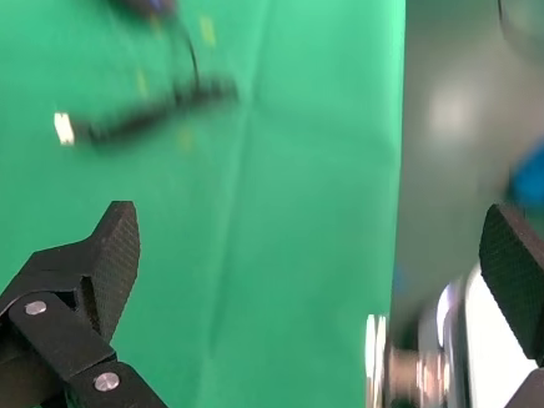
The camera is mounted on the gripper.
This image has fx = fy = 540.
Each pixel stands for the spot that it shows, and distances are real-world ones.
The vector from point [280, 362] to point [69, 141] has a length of 318 mm.
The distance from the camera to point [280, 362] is 477 mm.
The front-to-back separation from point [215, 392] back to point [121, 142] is 123 mm.
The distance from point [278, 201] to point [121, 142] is 181 mm.
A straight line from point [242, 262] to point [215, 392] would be 121 mm long.
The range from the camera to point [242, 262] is 523 mm.
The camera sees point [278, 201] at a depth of 562 mm.
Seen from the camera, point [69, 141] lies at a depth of 577 mm.
